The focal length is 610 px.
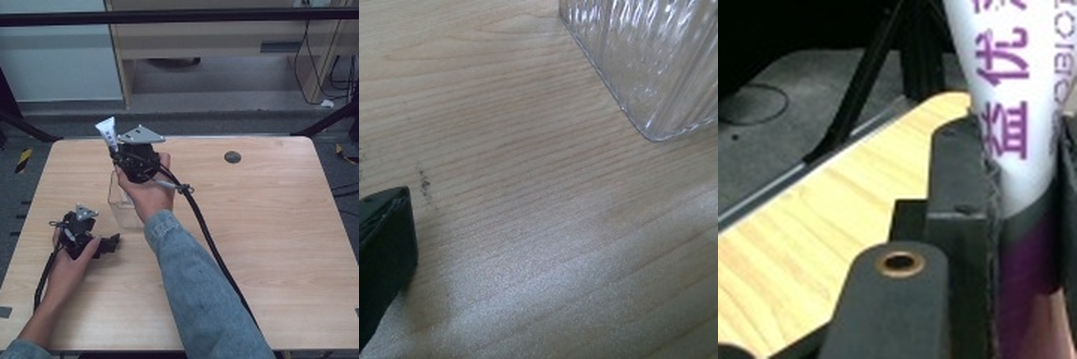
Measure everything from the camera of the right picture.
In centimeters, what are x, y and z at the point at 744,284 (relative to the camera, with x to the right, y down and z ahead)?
(-9.0, 6.2, 38.5)

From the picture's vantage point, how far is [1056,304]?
0.097 metres

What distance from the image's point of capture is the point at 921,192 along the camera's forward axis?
42.9cm

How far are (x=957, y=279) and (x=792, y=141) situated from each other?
1.547 meters

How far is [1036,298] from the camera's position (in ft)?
0.313

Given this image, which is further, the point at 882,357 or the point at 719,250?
the point at 719,250

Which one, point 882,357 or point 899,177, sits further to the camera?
point 899,177

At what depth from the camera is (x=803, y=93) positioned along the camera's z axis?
1767 mm

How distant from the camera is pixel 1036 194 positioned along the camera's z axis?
0.297 feet

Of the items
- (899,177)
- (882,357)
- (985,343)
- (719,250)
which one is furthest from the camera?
(899,177)

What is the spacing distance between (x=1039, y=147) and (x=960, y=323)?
0.028 m

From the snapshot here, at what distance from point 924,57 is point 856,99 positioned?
0.630ft

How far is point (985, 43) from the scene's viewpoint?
8.4 cm

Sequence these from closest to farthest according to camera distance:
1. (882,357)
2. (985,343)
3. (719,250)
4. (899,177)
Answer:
(882,357), (985,343), (719,250), (899,177)

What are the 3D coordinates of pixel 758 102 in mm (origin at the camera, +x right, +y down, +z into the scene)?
(-385, -220, 1759)

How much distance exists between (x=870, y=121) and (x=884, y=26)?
0.854 ft

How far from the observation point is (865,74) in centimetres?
147.3

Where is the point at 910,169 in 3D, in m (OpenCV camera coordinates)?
(0.010, -0.008, 0.450)

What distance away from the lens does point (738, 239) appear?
41.7 cm

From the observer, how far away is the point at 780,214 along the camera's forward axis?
1.413ft

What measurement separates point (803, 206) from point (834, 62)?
1.493 m
